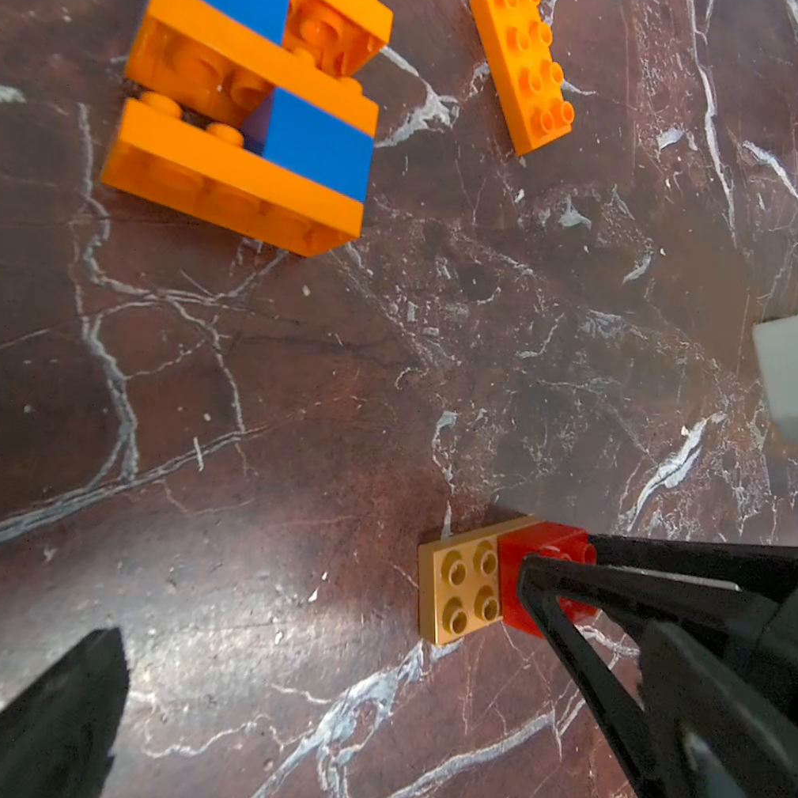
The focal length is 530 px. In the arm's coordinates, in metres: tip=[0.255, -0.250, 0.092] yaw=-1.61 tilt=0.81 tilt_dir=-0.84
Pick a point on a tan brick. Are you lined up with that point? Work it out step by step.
Tan brick: at (461, 591)
Where the gripper would land if lowered vertically: (220, 545)
Error right in the image ≈ 0.088 m
Error up in the image ≈ -0.028 m
Image right, in the arm's axes = (cos(yaw), sin(yaw)) = (cos(-1.61), sin(-1.61)) = (-0.039, -0.999)
Image up, in the arm's axes = (-sin(yaw), cos(yaw)) = (0.999, -0.039)
Move = error right * image right + error up * image up = 0.088 * (-0.039, -0.999) + (-0.028) * (0.999, -0.039) = (-0.031, -0.087) m
New position = tip + move = (0.255, -0.250) + (-0.031, -0.087) = (0.224, -0.337) m
Distance to move = sqrt((-0.031)^2 + (-0.087)^2) = 0.092 m
Lined up (within 0.02 m)? 0.092 >= 0.02, so no
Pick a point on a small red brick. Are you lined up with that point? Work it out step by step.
Small red brick: at (547, 545)
Where the gripper would land if lowered vertically: (220, 545)
Error right in the image ≈ 0.116 m
Error up in the image ≈ -0.012 m
Image right, in the arm's axes = (cos(yaw), sin(yaw)) = (cos(-1.61), sin(-1.61)) = (-0.039, -0.999)
Image up, in the arm's axes = (-sin(yaw), cos(yaw)) = (0.999, -0.039)
Move = error right * image right + error up * image up = 0.116 * (-0.039, -0.999) + (-0.012) * (0.999, -0.039) = (-0.017, -0.115) m
New position = tip + move = (0.255, -0.250) + (-0.017, -0.115) = (0.238, -0.365) m
Distance to move = sqrt((-0.017)^2 + (-0.115)^2) = 0.116 m
Lined up (within 0.02 m)? 0.116 >= 0.02, so no
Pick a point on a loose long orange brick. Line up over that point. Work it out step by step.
Loose long orange brick: at (523, 63)
Where the gripper would land if lowered vertically: (220, 545)
Error right in the image ≈ 0.124 m
Error up in the image ≈ 0.174 m
Image right, in the arm's axes = (cos(yaw), sin(yaw)) = (cos(-1.61), sin(-1.61)) = (-0.039, -0.999)
Image up, in the arm's axes = (-sin(yaw), cos(yaw)) = (0.999, -0.039)
Move = error right * image right + error up * image up = 0.124 * (-0.039, -0.999) + 0.174 * (0.999, -0.039) = (0.169, -0.131) m
New position = tip + move = (0.255, -0.250) + (0.169, -0.131) = (0.424, -0.381) m
Distance to move = sqrt(0.169^2 + (-0.131)^2) = 0.214 m
Already lined up (within 0.02 m)? 0.214 >= 0.02, so no
